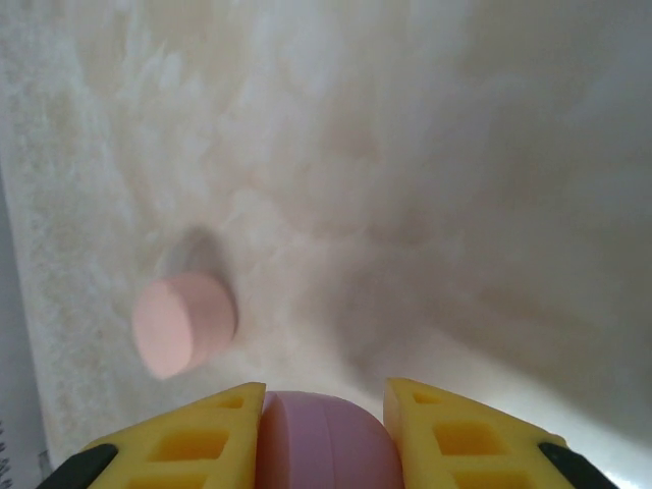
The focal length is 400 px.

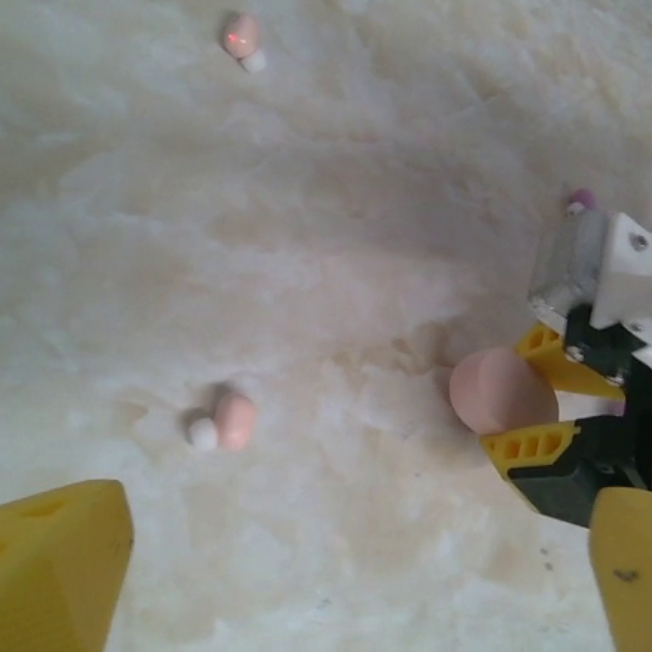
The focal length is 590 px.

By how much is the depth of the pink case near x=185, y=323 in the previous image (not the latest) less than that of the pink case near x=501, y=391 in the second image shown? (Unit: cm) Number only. 12.2
